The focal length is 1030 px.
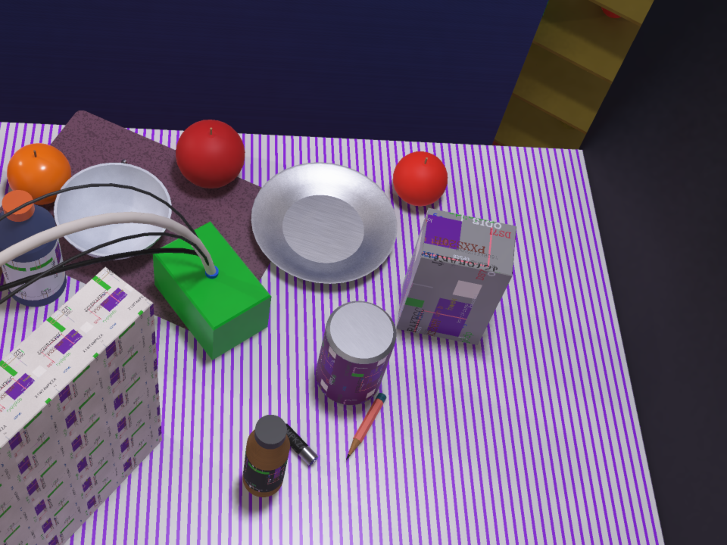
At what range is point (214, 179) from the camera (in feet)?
3.994

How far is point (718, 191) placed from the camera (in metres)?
1.009

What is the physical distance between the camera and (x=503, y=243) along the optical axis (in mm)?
1088

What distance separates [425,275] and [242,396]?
0.241 meters

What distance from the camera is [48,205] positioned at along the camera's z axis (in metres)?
1.216

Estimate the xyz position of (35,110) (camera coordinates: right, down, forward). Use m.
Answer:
(-0.551, -0.272, 1.729)

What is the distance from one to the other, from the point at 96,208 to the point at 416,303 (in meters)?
0.399

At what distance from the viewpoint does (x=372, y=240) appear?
124.5 cm

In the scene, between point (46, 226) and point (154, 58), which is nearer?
point (46, 226)

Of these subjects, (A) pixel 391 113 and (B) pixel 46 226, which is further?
(A) pixel 391 113

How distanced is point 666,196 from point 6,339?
737 mm

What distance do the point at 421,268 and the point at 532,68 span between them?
131.8 cm

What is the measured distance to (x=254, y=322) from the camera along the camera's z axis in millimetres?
1135

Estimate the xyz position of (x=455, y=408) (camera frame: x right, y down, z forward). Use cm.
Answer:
(10.3, 15.2, 115.2)

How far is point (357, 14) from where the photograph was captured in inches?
62.19

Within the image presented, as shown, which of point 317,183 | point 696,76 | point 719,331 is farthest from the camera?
point 317,183

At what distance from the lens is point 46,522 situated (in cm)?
93.5
